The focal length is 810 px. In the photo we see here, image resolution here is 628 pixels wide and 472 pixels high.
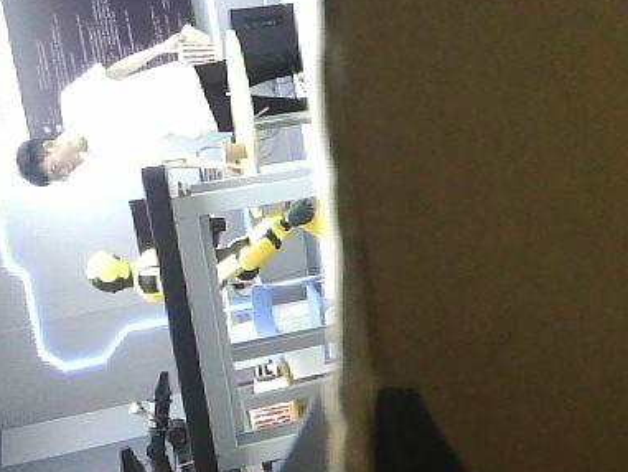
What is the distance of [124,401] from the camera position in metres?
4.58

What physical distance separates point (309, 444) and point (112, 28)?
427.7 centimetres

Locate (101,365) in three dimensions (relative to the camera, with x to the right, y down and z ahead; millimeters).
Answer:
(-1160, 710, 4551)

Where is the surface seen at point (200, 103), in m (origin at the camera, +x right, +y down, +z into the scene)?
(-0.451, -0.530, 3.282)

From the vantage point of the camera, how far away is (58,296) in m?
4.47

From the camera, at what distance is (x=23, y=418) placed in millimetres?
4590

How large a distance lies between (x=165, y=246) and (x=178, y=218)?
0.06 m

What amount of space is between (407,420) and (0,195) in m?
4.57

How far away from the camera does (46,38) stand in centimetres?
411.3

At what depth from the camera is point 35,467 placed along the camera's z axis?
4.54m

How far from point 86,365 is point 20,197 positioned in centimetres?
97.2

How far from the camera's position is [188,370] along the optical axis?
5.186 ft

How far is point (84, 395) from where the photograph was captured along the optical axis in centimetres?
457.8

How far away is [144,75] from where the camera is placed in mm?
3261

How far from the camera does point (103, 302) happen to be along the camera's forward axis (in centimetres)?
448.6

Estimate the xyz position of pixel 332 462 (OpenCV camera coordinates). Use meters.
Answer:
(0.002, 0.026, 0.094)
